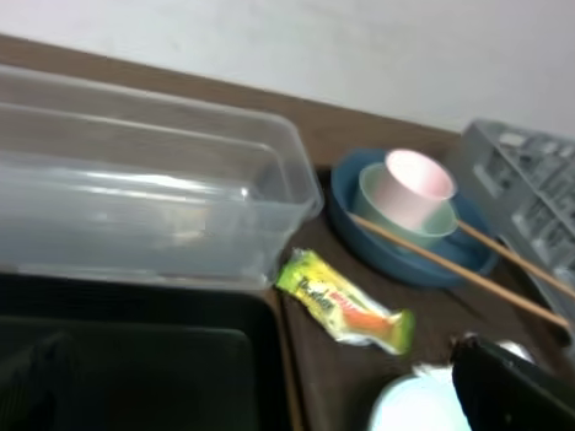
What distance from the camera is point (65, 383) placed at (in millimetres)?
86

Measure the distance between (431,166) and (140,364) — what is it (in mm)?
351

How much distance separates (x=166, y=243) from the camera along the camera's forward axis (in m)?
0.309

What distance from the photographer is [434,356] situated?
380 millimetres

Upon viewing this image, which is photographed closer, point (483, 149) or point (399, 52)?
point (483, 149)

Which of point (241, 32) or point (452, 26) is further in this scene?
point (452, 26)

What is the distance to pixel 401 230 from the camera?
0.424 m

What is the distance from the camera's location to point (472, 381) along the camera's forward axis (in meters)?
0.091

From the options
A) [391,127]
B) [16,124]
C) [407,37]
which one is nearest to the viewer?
[16,124]

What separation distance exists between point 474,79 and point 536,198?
0.334 metres

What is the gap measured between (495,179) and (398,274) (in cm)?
22.9

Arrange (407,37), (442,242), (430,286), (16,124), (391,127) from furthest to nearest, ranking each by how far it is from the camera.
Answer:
(391,127), (407,37), (442,242), (430,286), (16,124)

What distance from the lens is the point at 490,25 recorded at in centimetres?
65.8

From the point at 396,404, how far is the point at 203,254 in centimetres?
18.5

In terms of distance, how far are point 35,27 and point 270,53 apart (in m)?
0.326

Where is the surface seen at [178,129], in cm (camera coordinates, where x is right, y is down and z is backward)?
(-10.6, -8.4, -38.4)

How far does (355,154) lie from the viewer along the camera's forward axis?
1.677ft

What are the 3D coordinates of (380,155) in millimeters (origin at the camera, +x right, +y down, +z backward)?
(120, -78, -527)

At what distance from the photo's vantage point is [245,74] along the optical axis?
61.9 cm

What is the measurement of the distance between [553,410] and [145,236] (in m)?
0.277

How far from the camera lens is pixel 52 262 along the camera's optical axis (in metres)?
0.303

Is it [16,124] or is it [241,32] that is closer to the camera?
[16,124]

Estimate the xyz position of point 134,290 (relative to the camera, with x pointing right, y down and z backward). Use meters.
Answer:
(-0.112, 0.055, -0.286)
